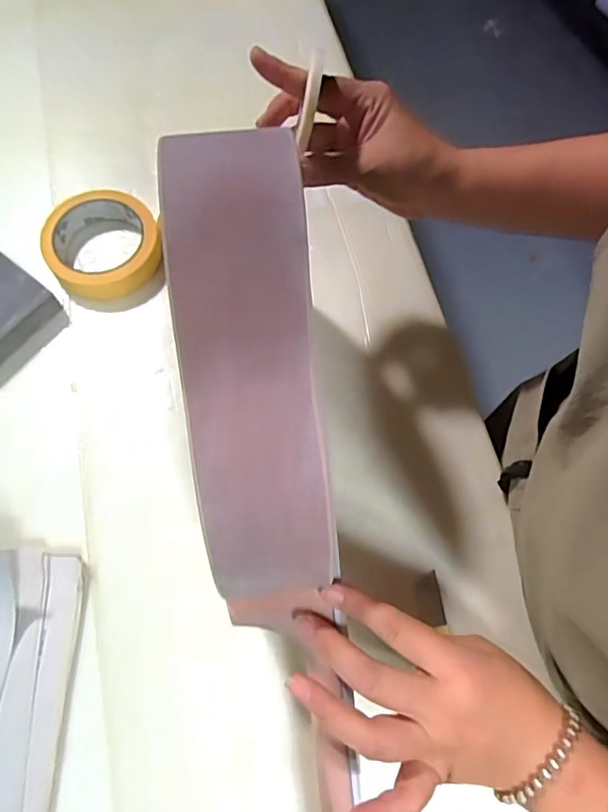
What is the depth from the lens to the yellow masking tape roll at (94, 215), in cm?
48.3
